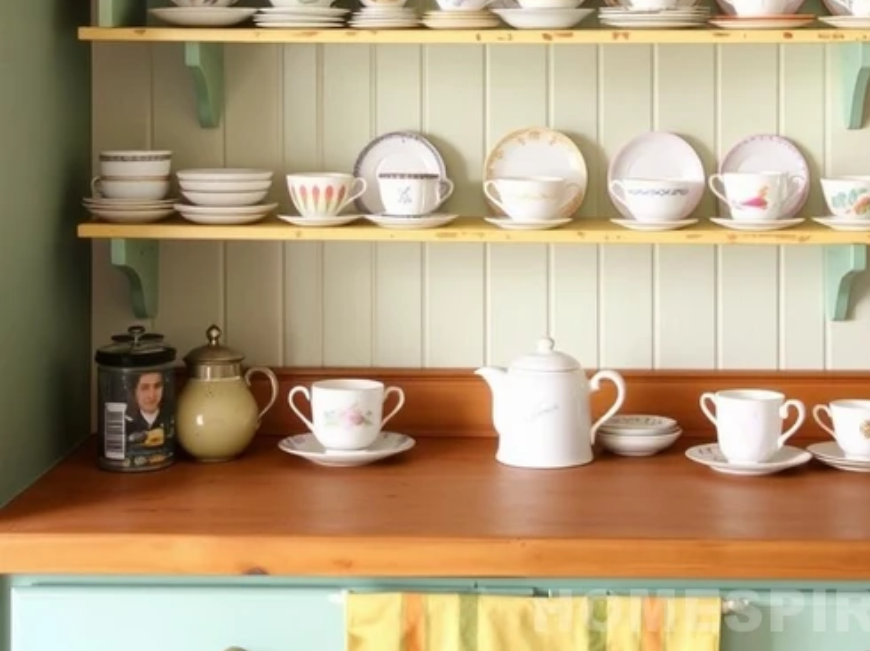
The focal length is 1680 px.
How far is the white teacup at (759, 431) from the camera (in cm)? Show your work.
Edge pixels: (702, 413), (806, 413)
Real span ≈ 14.2 cm
Apparent span = 806 − 702 = 104 px
Distance = focal length × real span / apparent span = 1680 × 14.2 / 104 = 229.4 cm
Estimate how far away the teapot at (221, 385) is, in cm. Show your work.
Edge pixels: (265, 366), (191, 458)
Real span ≈ 16.9 cm
Apparent span = √((265 − 191)² + (458 − 366)²) = 118 px
Distance = focal length × real span / apparent span = 1680 × 16.9 / 118 = 240.6 cm
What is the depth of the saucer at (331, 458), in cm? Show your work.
Edge pixels: (279, 447), (415, 444)
Real span ≈ 19.3 cm
Apparent span = √((415 − 279)² + (447 − 444)²) = 136 px
Distance = focal length × real span / apparent span = 1680 × 19.3 / 136 = 238.4 cm
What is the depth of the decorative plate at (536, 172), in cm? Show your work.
Edge pixels: (483, 178), (588, 178)
Real span ≈ 16.0 cm
Apparent span = 588 − 483 = 105 px
Distance = focal length × real span / apparent span = 1680 × 16.0 / 105 = 256.0 cm
